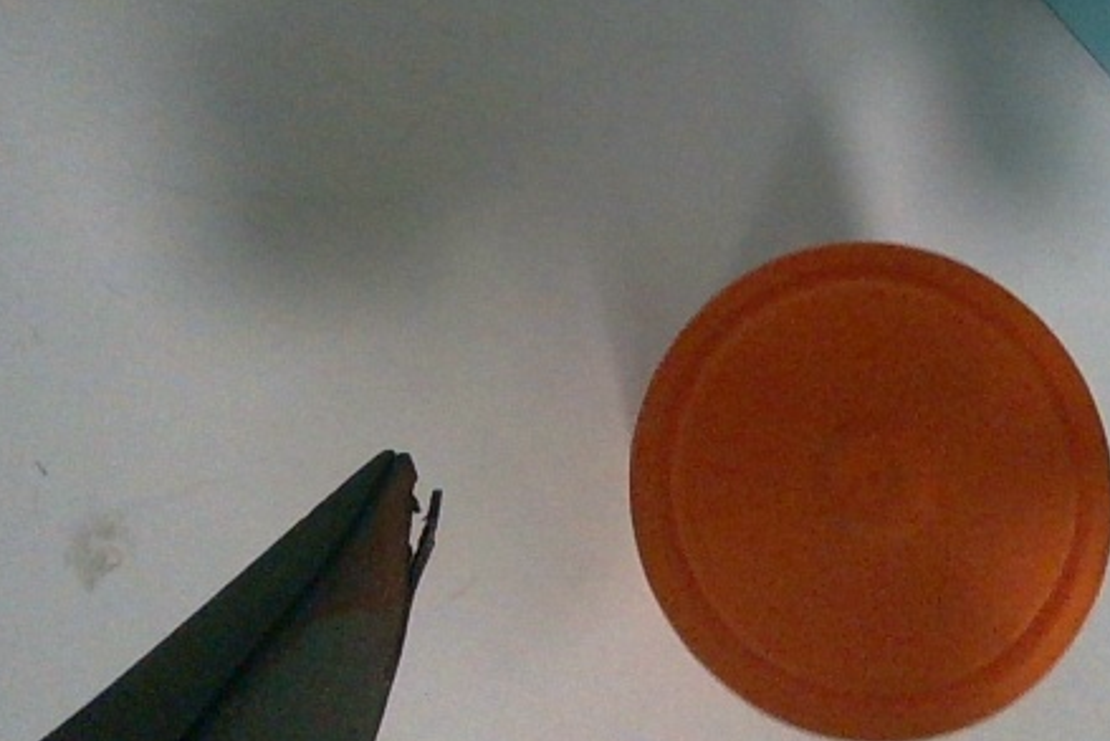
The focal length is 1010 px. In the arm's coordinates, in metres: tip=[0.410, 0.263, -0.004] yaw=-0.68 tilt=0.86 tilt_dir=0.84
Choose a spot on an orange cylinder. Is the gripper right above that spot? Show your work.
Orange cylinder: pixel (873, 491)
Where the gripper would land: (780, 460)
Offset right in the image ≈ 0.007 m
Offset up in the image ≈ -0.004 m
Image right, in the arm's axes = (cos(yaw), sin(yaw)) = (cos(-0.68), sin(-0.68)) = (0.778, -0.629)
Image up, in the arm's axes = (-sin(yaw), cos(yaw)) = (0.629, 0.778)
Move = offset right × image right + offset up × image up = 0.007 × (0.778, -0.629) + (-0.004) × (0.629, 0.778) = (0.003, -0.008) m
New position = tip + move = (0.410, 0.263) + (0.003, -0.008) = (0.413, 0.255) m
Distance to move = √(0.003² + (-0.008)²) = 0.009 m
Lined up (within 0.02 m)? 0.009 < 0.02, so yes
